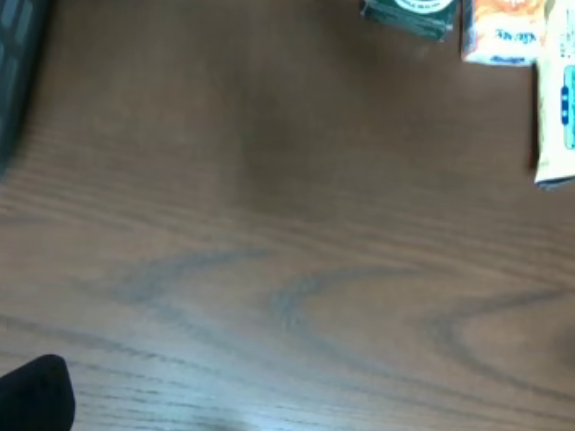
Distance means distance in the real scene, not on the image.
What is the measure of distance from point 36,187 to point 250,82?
0.509 feet

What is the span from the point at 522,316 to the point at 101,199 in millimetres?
293

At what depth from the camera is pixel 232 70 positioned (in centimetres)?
36.5

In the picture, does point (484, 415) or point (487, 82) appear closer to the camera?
point (484, 415)

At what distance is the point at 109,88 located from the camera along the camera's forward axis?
35.9cm

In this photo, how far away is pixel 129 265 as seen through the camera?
0.348 metres

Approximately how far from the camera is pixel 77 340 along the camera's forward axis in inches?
13.45

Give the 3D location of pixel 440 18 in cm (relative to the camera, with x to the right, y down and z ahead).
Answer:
(10.5, -13.5, 35.2)

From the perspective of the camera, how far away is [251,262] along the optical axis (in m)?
0.352

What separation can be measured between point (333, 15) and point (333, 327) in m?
0.218

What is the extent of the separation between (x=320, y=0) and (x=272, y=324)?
229 millimetres

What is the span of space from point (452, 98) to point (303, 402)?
233 millimetres

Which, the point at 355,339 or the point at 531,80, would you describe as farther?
the point at 531,80

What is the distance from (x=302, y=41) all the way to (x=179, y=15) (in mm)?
86

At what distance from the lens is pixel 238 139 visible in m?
0.360

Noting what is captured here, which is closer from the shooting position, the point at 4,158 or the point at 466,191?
the point at 4,158

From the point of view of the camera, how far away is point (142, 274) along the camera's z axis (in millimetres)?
348

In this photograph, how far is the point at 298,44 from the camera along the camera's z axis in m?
0.369

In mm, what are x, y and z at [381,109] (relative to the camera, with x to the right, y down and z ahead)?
(67, -74, 367)

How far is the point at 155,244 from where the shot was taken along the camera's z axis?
35.0cm

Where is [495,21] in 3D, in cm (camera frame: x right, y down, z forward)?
(14.2, -13.2, 34.7)
